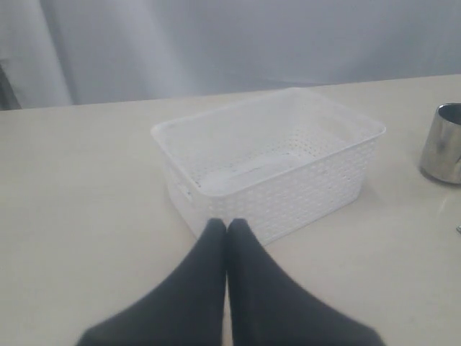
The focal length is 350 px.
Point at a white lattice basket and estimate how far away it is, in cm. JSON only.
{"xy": [270, 154], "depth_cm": 52.1}
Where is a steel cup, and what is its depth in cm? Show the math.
Location: (443, 143)
Endpoints: (440, 106), (440, 181)
Apparent size = 181 - 106 = 75 px
True size ≈ 9.3 cm
Depth = focal length · true size / apparent size = 350 · 9.3 / 75 = 43.4 cm
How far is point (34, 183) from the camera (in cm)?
48.7
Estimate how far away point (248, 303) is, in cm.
6.9
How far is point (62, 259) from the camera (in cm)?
37.0
